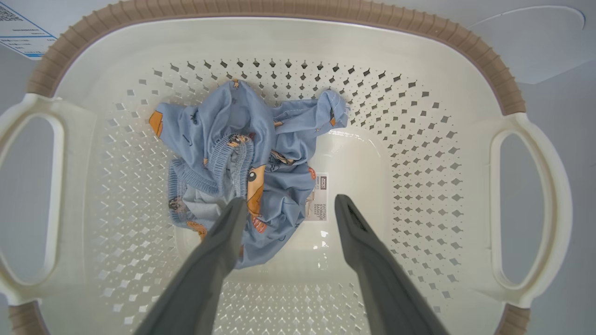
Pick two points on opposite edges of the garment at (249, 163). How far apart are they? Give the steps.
Actual size ≈ 15.2 cm
Endpoints: (150, 118), (311, 191)
Size in the image = √((311 - 150)² + (191 - 118)²) = 177 px
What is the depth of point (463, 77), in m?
0.14
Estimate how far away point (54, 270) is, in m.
0.12
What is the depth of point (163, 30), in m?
0.13
